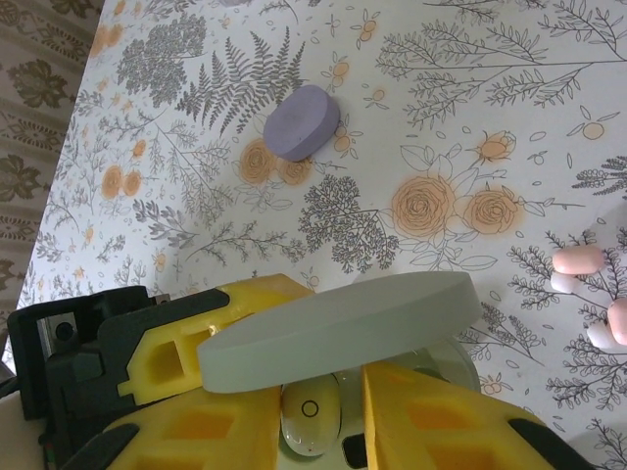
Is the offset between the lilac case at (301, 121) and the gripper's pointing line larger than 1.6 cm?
yes

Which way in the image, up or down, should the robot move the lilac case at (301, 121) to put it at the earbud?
down

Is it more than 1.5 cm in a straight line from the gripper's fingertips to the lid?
yes

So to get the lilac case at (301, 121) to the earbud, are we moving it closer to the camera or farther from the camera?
closer

